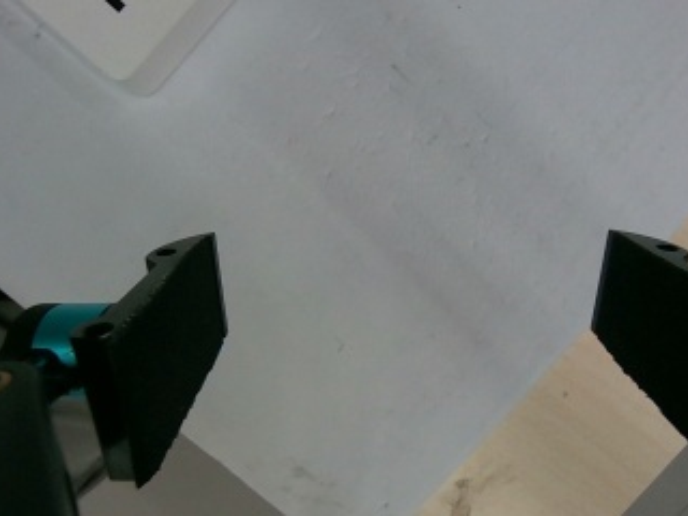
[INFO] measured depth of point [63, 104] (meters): 0.258
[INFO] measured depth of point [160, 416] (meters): 0.076
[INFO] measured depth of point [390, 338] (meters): 0.271
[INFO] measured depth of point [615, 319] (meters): 0.097
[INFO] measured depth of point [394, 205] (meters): 0.264
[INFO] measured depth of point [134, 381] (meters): 0.069
